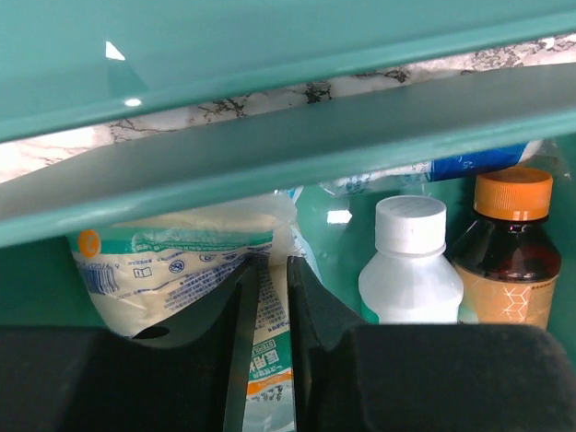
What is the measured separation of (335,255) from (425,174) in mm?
57

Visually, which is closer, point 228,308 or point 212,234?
point 228,308

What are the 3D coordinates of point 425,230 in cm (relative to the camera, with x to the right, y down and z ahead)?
(5.5, 0.6, 14.3)

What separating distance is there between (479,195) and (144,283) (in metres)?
0.141

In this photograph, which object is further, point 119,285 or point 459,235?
point 459,235

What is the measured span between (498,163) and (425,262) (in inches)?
1.94

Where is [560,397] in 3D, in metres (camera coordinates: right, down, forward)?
(0.023, 0.015, 0.029)

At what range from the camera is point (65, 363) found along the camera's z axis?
0.032 meters

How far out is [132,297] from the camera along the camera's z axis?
0.433 feet

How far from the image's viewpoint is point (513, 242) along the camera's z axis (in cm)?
15.1

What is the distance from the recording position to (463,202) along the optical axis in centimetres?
17.1

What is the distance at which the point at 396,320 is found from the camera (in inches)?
6.04

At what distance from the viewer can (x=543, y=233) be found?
152 mm

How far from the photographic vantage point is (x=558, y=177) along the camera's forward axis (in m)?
0.148

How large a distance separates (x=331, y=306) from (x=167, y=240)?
0.066 meters

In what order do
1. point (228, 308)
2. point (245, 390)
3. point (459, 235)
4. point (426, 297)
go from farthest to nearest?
point (459, 235) > point (426, 297) > point (245, 390) > point (228, 308)

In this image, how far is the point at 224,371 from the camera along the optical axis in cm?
8.4
